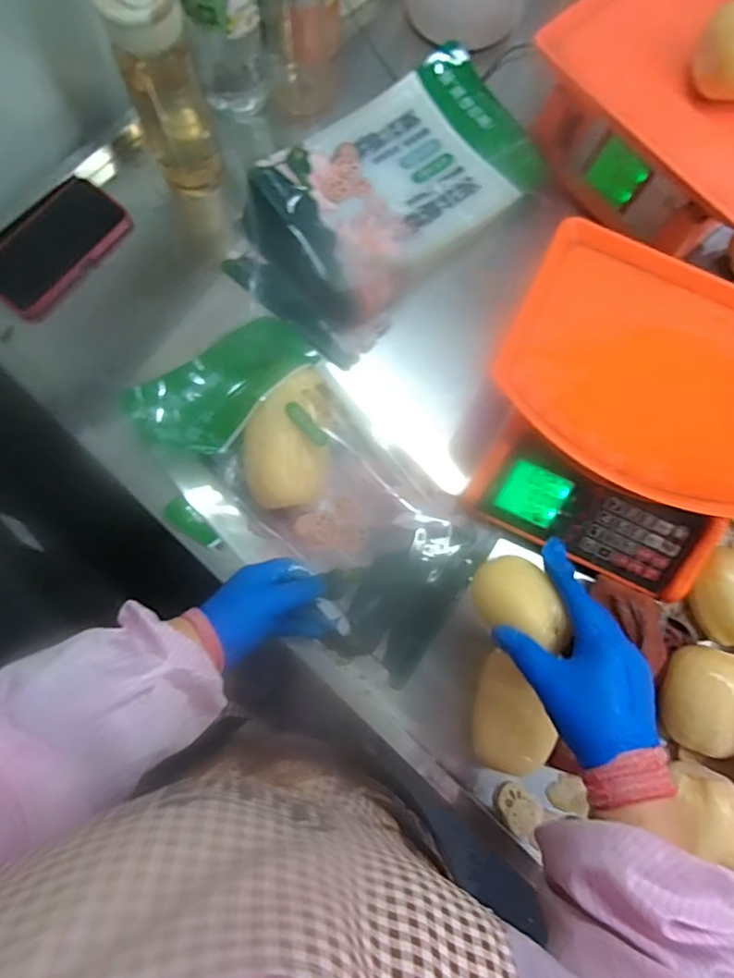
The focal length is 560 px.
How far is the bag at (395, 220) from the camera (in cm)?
65.1
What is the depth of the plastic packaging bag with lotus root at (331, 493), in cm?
54.7
